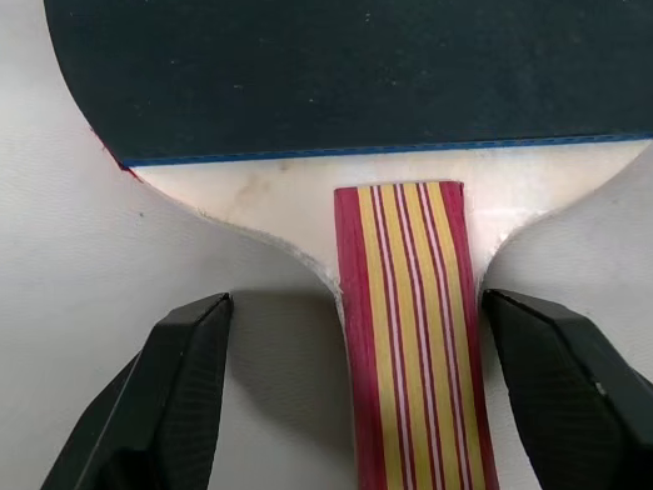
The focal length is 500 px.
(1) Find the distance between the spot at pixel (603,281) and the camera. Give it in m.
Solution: The depth is 0.112m.
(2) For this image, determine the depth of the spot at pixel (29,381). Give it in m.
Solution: Its depth is about 0.095m.
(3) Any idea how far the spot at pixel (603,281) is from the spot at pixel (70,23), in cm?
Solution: I'd say 12.6cm.
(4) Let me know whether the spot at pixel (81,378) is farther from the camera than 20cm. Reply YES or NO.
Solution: NO
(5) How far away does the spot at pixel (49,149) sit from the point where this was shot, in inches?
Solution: 4.2in or so.
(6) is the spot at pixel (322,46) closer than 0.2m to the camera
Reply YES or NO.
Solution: YES
